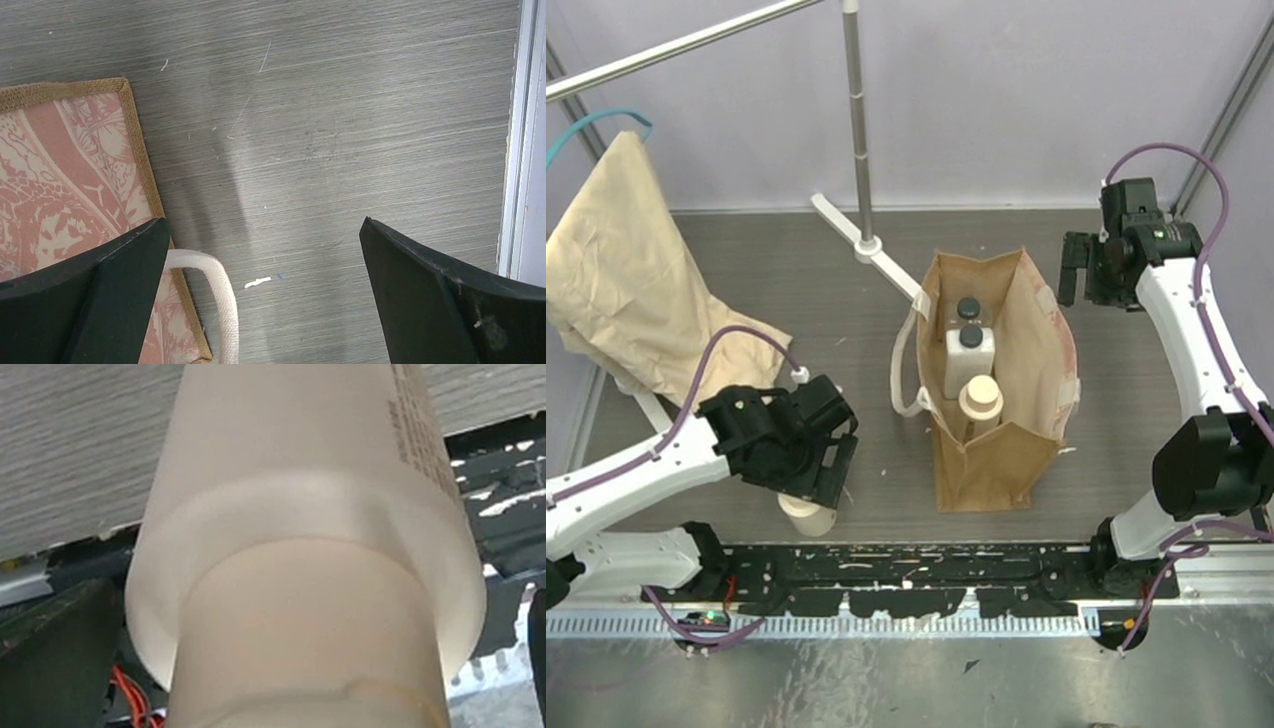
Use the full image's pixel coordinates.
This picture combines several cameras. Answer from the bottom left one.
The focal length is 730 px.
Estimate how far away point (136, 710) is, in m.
0.320
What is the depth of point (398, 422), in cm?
14.5
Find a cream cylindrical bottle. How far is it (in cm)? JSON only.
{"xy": [303, 534], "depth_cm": 11.9}
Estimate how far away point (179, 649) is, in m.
0.120
